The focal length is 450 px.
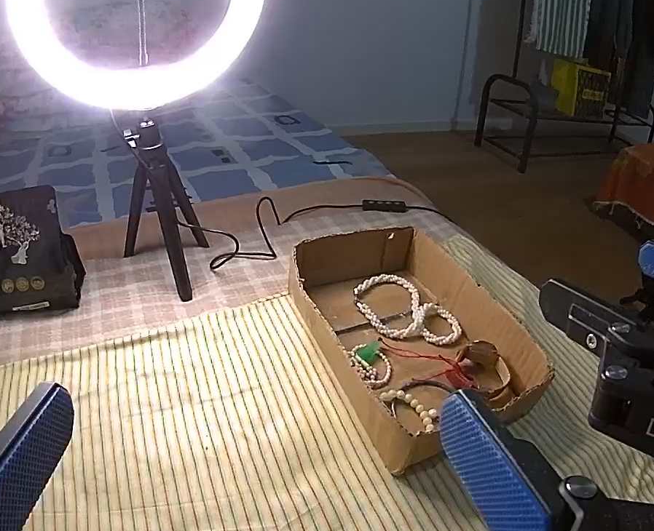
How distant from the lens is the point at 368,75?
6.262 ft

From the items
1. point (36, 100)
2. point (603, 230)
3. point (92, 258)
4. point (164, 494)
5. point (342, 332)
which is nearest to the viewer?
point (164, 494)

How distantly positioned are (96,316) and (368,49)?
1776 mm

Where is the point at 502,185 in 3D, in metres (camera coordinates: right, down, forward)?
(0.721, -0.316, 1.715)

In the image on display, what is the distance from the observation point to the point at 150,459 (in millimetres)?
319

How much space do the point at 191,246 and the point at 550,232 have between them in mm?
1298

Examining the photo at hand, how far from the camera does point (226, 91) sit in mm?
1399

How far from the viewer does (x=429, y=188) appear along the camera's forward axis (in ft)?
5.350

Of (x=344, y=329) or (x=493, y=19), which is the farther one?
(x=493, y=19)

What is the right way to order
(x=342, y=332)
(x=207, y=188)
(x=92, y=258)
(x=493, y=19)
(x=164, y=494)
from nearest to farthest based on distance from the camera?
1. (x=164, y=494)
2. (x=342, y=332)
3. (x=92, y=258)
4. (x=207, y=188)
5. (x=493, y=19)

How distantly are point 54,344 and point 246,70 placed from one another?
1522mm

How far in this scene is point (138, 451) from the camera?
323 mm

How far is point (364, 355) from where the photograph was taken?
432 millimetres

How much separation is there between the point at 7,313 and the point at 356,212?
1.688ft

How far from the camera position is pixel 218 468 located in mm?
323

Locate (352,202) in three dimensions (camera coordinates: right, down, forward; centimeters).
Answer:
(4.3, -10.1, 72.1)

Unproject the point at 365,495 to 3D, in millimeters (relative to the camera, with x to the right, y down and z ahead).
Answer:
(35, 179, 318)

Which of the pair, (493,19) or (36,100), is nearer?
(36,100)

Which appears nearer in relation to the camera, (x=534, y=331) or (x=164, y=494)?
(x=164, y=494)

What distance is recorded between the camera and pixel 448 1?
6.045ft

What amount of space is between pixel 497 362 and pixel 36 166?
3.123 ft

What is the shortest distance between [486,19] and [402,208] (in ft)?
6.145

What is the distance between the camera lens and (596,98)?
194.9cm
